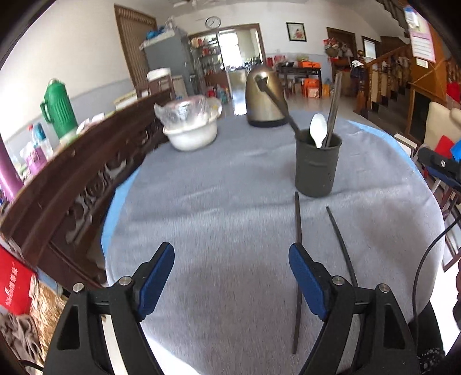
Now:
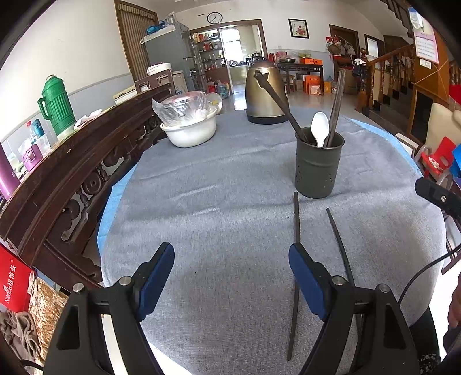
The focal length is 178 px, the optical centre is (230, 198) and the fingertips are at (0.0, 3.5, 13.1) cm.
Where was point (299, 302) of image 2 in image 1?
[302, 298]
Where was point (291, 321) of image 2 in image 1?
[296, 315]
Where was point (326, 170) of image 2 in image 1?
[325, 170]
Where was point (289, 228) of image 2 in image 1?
[291, 226]
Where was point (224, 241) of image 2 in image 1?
[228, 239]
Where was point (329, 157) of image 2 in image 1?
[328, 157]
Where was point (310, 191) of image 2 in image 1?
[310, 190]
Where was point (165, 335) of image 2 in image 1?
[171, 332]
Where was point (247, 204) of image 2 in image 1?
[249, 204]
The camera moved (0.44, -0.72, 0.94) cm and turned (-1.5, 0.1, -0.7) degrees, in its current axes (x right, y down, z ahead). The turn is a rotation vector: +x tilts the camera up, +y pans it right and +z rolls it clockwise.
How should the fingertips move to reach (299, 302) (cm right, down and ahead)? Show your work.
In image 1: (302, 298)
Lens distortion: too large to triangulate
Estimated depth ≈ 17.0 cm
Right of the camera ≈ 8.1 cm
Down from the camera ≈ 12.2 cm
Offset = (right, down, depth) - fingertips = (8.1, 12.2, 17.0) - (0.0, 3.5, 13.1) = (8.1, 8.7, 3.9) cm
Between the fingers? no
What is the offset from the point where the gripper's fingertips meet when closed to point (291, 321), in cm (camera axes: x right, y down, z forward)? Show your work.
In image 1: (296, 315)
Lens distortion: too large to triangulate
Estimated depth ≈ 15.5 cm
Right of the camera ≈ 6.9 cm
Down from the camera ≈ 13.8 cm
Offset = (right, down, depth) - fingertips = (6.9, 13.8, 15.5) - (0.0, 3.5, 13.1) = (6.9, 10.3, 2.4) cm
Between the fingers? no
